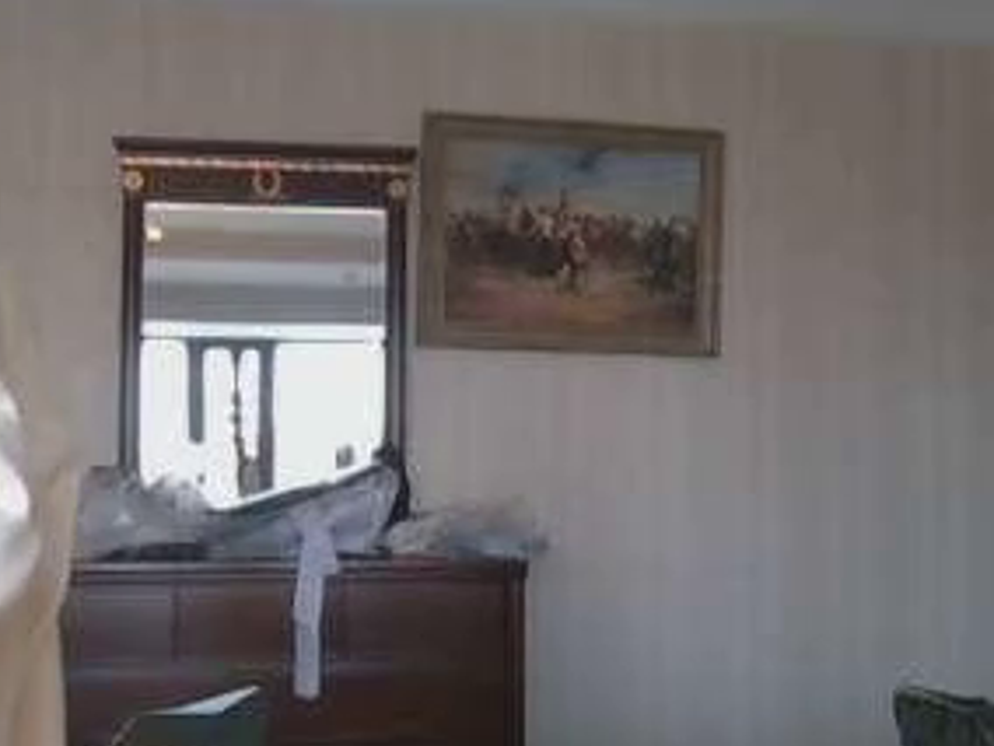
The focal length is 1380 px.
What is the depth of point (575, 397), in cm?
365.1
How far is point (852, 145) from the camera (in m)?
3.824
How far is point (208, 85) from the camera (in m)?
3.544
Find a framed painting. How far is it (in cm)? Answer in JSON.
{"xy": [568, 239], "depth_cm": 366.6}
